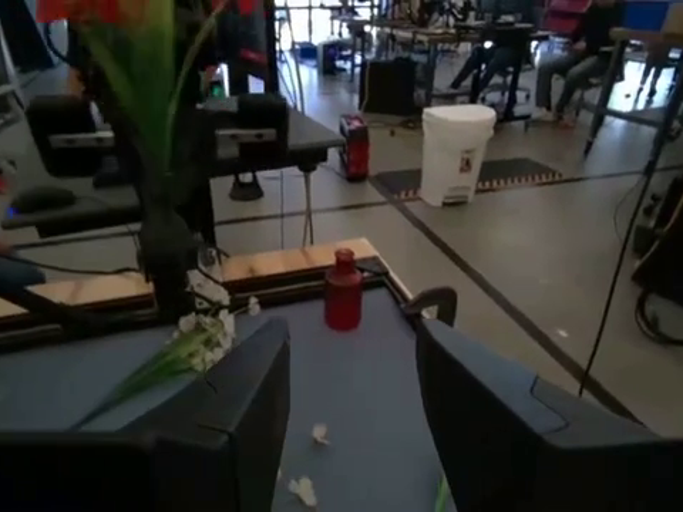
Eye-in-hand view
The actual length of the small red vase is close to 13 cm.
